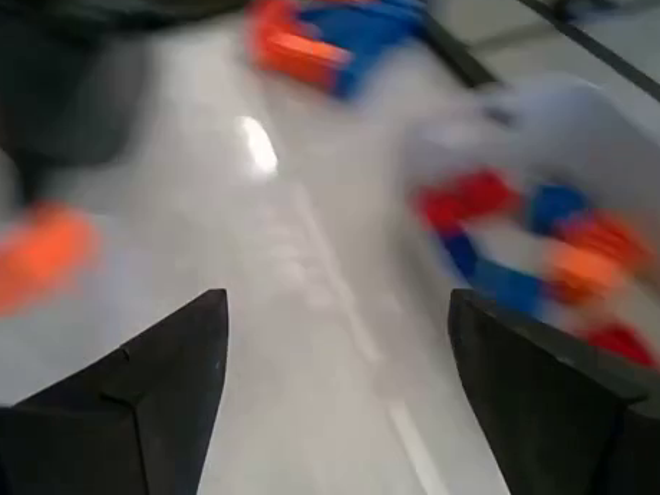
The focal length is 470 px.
Question: Compute the distance from the fingertips to the orange block at (584,279). (in cm) Round it. Leave out the unit.
Answer: 22

